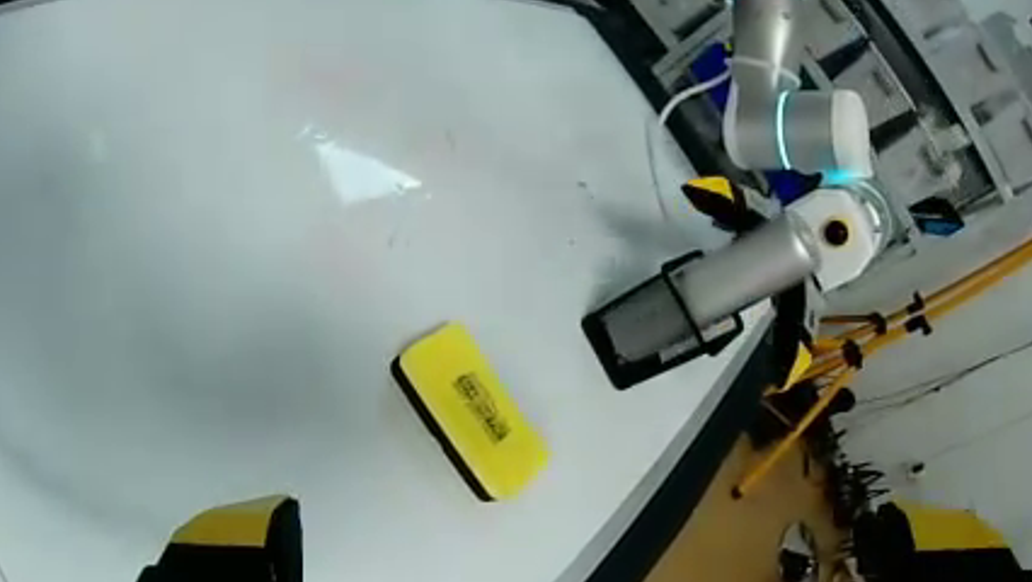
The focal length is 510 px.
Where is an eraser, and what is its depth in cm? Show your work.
Pixel: (473, 413)
Endpoints: (419, 338), (523, 488)
Span in pixels = √((523 - 419)² + (488 - 338)²) = 183 px
Physical span ≈ 11.1 cm
Distance = focal length · physical span / span in pixels = 510 · 11.1 / 183 = 30.9 cm
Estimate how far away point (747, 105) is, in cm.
57.0
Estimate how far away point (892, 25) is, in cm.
146.6
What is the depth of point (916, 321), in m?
1.58
